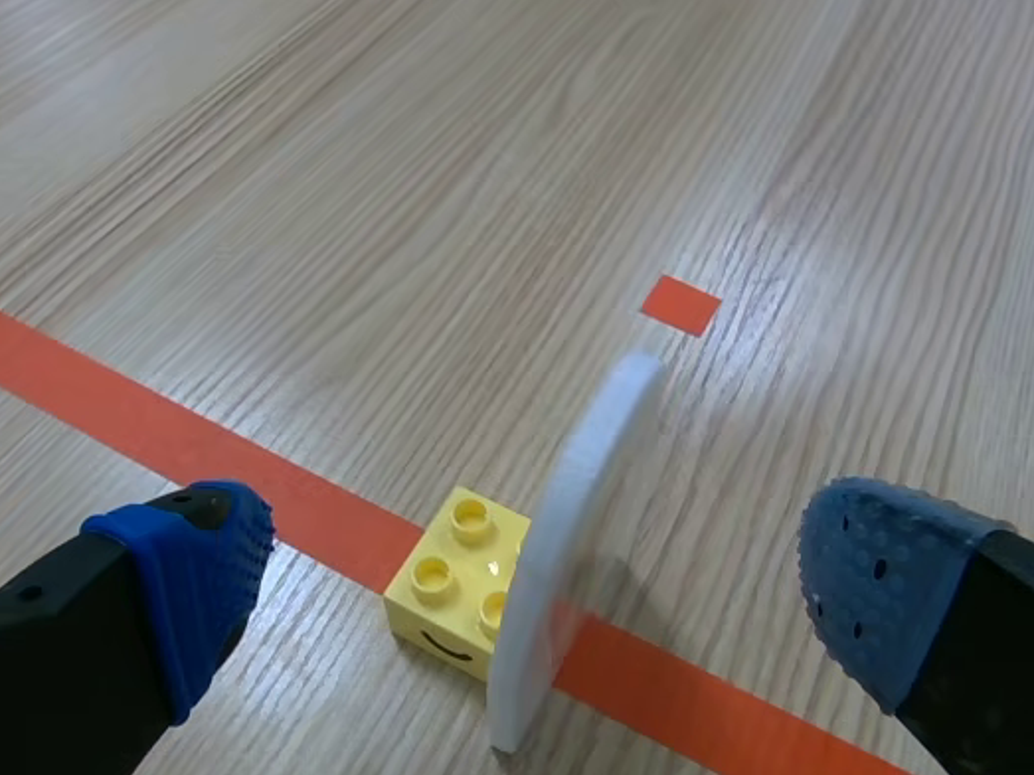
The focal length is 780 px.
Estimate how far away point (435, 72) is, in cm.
29.5
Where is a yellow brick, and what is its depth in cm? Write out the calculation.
Position in the image: (459, 580)
Edges: (426, 653), (497, 505)
Apparent size = sqrt((497 - 426)^2 + (653 - 505)^2) = 164 px
Physical size: about 3.5 cm
Distance from the camera = focal length * physical size / apparent size = 780 * 3.5 / 164 = 16.6 cm
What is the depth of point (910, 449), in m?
0.206
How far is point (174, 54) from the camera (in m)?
0.296
